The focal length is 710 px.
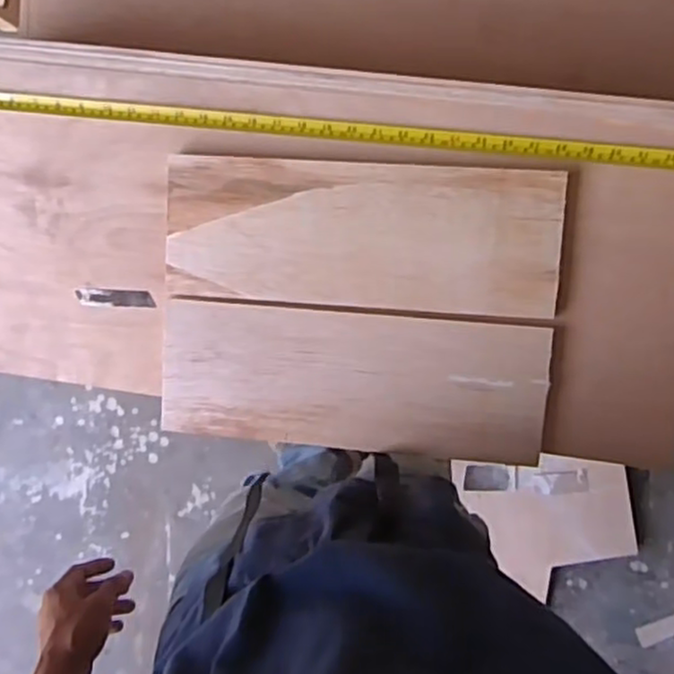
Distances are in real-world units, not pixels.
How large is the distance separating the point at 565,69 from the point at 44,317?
669 millimetres

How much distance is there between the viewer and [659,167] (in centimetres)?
65.8

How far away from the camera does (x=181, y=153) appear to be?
2.330ft

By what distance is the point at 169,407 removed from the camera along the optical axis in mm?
737

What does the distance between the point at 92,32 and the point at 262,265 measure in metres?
0.415

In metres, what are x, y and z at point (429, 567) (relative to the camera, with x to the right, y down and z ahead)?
(0.062, 0.153, 0.466)

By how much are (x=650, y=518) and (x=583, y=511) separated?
0.155 m

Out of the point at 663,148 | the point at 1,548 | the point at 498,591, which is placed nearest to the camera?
the point at 498,591

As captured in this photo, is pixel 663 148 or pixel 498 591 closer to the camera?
pixel 498 591

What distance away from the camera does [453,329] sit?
69.3 centimetres

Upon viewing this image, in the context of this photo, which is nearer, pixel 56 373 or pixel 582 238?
pixel 582 238

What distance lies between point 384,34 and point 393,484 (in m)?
0.573

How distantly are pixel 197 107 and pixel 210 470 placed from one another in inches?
35.49

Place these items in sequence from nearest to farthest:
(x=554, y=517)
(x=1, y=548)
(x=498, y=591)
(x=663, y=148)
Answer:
(x=498, y=591) → (x=663, y=148) → (x=554, y=517) → (x=1, y=548)

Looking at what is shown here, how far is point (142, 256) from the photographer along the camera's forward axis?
74.0cm

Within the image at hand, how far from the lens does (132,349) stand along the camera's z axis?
0.754 m

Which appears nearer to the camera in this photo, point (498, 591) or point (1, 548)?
point (498, 591)

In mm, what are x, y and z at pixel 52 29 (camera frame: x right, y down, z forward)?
(-346, -375, 883)

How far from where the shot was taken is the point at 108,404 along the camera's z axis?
4.845 ft

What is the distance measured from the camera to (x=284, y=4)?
0.876 meters

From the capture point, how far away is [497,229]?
2.211 ft

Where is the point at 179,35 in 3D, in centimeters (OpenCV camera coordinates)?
(-19.3, -37.1, 88.8)

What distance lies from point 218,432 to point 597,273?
1.356ft
